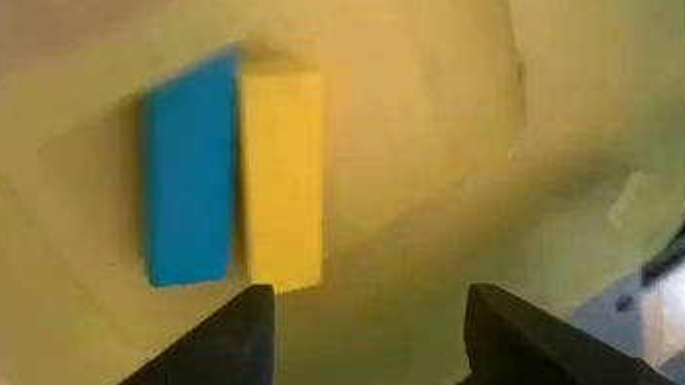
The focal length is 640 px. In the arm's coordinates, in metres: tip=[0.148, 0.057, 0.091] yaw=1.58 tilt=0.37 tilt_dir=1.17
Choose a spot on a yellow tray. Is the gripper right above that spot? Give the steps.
Yellow tray: pixel (479, 167)
Going straight down, the gripper lands at: (252, 133)
Offset right in the image ≈ 0.094 m
Offset up in the image ≈ -0.037 m
Image right, in the arm's axes = (cos(yaw), sin(yaw)) = (cos(1.58), sin(1.58)) = (-0.009, 1.000)
Image up, in the arm's axes = (-sin(yaw), cos(yaw)) = (-1.000, -0.009)
Move = offset right · image right + offset up · image up = 0.094 · (-0.009, 1.000) + (-0.037) · (-1.000, -0.009) = (0.036, 0.094) m
Target = tip + move = (0.148, 0.057) + (0.036, 0.094) = (0.184, 0.151) m
Distance to move = √(0.036² + 0.094²) = 0.101 m
Lined up (within 0.02 m)? 0.101 ≥ 0.02, so no
